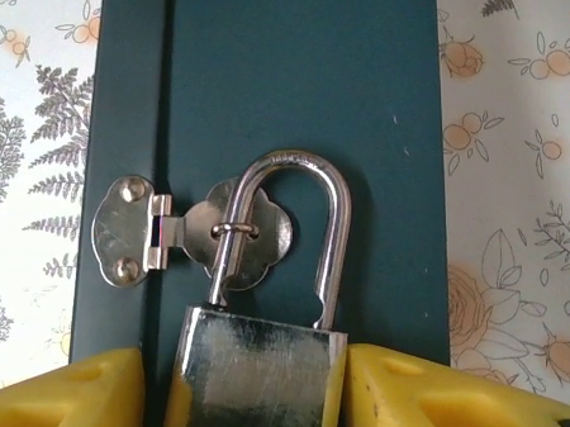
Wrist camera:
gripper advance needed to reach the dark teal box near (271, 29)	4 cm
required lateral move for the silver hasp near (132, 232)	left
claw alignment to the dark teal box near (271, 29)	right by 1 cm / up by 6 cm
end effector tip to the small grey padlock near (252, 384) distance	1 cm
